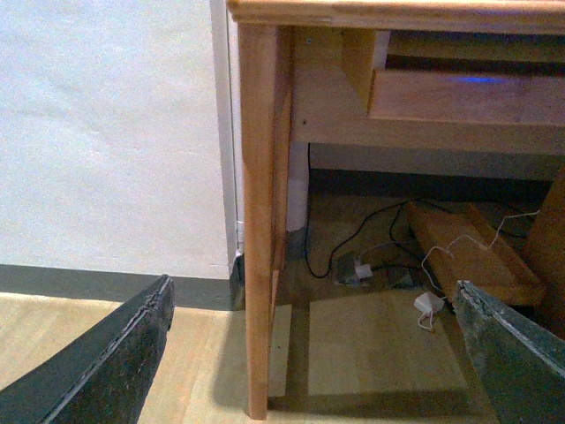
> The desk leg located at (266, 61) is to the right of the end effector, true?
No.
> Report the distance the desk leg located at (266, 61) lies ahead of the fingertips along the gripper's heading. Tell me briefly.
About 306 millimetres along the axis.
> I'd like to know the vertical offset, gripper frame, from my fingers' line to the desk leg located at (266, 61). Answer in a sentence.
The desk leg located at (266, 61) is 28 millimetres up.
